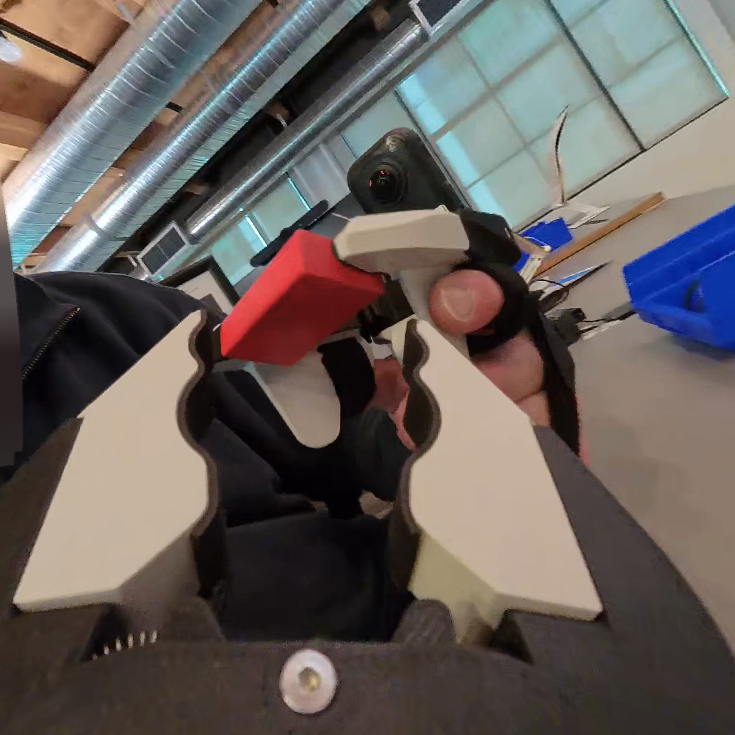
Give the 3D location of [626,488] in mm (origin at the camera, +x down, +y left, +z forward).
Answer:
(98, -204, 411)

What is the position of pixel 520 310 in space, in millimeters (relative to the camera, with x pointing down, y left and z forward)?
(-20, -51, 170)

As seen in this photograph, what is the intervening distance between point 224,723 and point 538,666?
36 mm

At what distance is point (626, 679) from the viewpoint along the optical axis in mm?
59

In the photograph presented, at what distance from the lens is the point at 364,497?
540 millimetres

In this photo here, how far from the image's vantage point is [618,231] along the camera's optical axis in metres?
1.813

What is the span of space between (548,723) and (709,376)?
0.552 meters

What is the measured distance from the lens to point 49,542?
6.2 cm

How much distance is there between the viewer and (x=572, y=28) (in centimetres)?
466.8

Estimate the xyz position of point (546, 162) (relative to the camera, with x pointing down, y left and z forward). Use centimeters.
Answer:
(-209.1, -174.3, 498.8)

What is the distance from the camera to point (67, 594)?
5.7 centimetres

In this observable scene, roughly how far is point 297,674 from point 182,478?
1.44 inches

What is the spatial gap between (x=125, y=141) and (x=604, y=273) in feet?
10.111

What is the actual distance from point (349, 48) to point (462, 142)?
1500 mm

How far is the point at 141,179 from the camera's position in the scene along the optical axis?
346.4 centimetres

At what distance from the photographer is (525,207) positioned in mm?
5124

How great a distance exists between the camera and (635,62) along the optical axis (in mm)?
4653
